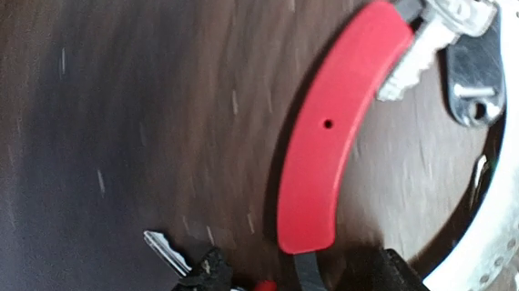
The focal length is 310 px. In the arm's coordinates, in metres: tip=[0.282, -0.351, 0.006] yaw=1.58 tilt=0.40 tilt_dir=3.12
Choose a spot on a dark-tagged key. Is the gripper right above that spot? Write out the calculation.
Dark-tagged key: pixel (476, 89)
Spot straight below the gripper: (302, 263)
Offset right in the picture ≈ 0.056 m
Offset up in the picture ≈ 0.057 m
Picture right, in the arm's axes = (cos(yaw), sin(yaw)) = (cos(1.58), sin(1.58)) = (-0.009, 1.000)
Picture up, in the arm's axes = (-sin(yaw), cos(yaw)) = (-1.000, -0.009)
Move = offset right × picture right + offset up × picture up = 0.056 × (-0.009, 1.000) + 0.057 × (-1.000, -0.009) = (-0.058, 0.055) m
Goal = tip + move = (0.282, -0.351) + (-0.058, 0.055) = (0.224, -0.296) m
Distance to move = √((-0.058)² + 0.055²) = 0.080 m
Lined up (within 0.02 m)? 0.080 ≥ 0.02, so no
